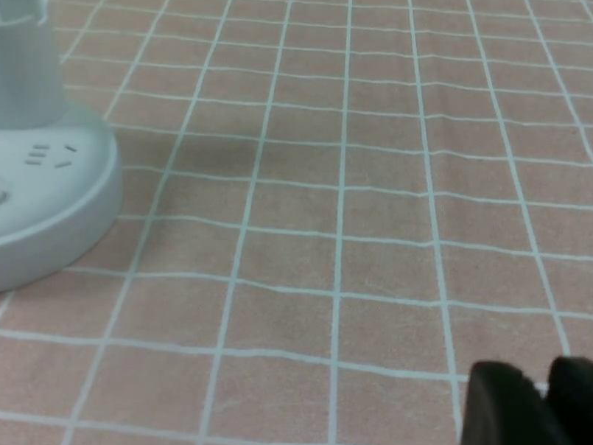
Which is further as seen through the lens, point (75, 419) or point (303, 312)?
point (303, 312)

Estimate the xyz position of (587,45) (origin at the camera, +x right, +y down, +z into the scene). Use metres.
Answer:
(0.207, -0.126, 0.487)

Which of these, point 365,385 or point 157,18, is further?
point 157,18

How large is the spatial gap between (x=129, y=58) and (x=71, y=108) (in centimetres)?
10.7

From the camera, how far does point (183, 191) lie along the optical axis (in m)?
0.338

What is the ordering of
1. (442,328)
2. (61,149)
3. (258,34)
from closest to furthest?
(442,328) < (61,149) < (258,34)

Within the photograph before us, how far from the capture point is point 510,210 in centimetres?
34.2

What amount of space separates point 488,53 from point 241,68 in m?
0.172

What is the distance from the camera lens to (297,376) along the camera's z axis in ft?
0.845

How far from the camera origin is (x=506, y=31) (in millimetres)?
497

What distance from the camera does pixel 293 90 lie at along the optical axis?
42.0cm

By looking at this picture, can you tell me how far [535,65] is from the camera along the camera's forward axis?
0.460 metres

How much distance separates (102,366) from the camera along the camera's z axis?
25.5cm

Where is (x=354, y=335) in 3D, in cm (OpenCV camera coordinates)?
(2.4, 4.6, 27.4)

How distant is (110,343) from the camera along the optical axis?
26.4cm

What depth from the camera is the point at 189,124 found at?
0.385 metres

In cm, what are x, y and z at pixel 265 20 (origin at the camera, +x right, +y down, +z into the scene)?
(-2.3, -14.8, 49.1)

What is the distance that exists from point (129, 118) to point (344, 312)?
18.4 cm

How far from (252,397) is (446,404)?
0.073 m

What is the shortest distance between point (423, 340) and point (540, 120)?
195 mm

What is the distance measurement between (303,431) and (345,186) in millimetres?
146

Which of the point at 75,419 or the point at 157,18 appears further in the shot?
the point at 157,18

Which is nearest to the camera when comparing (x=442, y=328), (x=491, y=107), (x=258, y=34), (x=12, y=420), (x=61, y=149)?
(x=12, y=420)
